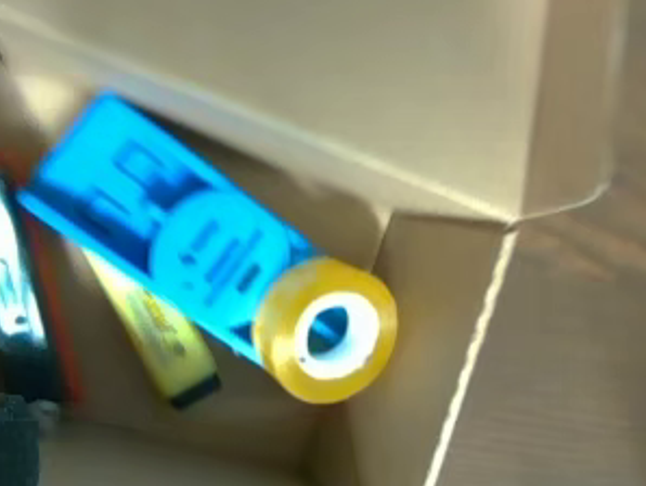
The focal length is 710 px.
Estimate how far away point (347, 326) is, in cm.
27.8
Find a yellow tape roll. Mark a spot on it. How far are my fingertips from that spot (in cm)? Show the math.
Where the fingertips would meet: at (349, 438), depth ~ 9.5 cm
Yellow tape roll: at (330, 315), depth ~ 27.5 cm
Ahead = object depth - fingertip depth = 27.5 - 9.5 = 18.0 cm
Right of the fingertips ~ -0.9 cm
Down from the fingertips ~ 1.6 cm
Distance = sqrt(ahead**2 + right**2 + down**2) = sqrt(18.0**2 + (-0.9)**2 + 1.6**2) = 18.1 cm
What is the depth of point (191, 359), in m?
0.29
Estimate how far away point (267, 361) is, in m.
0.27
